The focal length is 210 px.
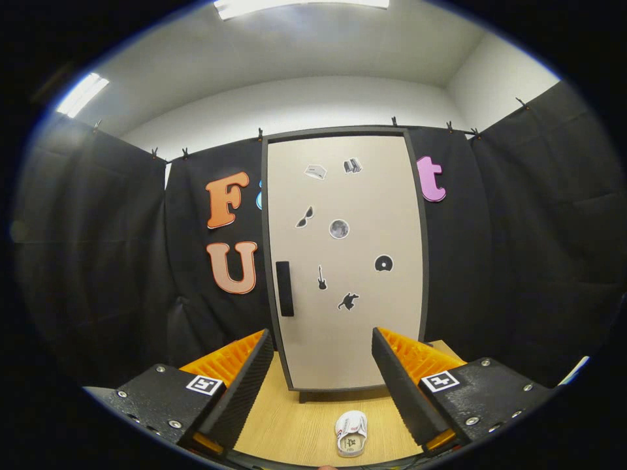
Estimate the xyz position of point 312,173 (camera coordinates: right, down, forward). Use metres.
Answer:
(-0.003, -0.168, 0.495)

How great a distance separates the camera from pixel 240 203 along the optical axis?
1058mm

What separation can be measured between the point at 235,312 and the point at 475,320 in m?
1.302

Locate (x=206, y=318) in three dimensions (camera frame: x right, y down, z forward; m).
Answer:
(-0.629, 0.546, 1.038)

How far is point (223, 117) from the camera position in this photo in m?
1.221

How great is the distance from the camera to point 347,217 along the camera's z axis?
47.8 cm

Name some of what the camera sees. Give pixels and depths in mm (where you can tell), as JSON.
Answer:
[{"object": "small white shoe", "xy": [351, 432]}, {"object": "wooden floor", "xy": [285, 425]}, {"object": "black handle", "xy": [285, 288], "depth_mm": 461}, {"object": "shoe cabinet", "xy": [350, 313], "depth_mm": 464}]

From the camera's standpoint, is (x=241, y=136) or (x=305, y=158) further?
(x=241, y=136)

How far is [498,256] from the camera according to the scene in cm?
76.9

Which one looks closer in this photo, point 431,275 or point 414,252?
point 414,252

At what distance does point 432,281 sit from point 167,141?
2.078 metres

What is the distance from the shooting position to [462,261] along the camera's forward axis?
2.791 ft

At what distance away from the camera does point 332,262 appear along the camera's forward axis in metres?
0.474

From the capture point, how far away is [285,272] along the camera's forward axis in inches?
18.25

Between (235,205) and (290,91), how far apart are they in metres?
1.070

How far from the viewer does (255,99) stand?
1228mm

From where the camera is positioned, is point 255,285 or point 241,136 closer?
point 255,285

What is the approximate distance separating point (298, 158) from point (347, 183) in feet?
0.465
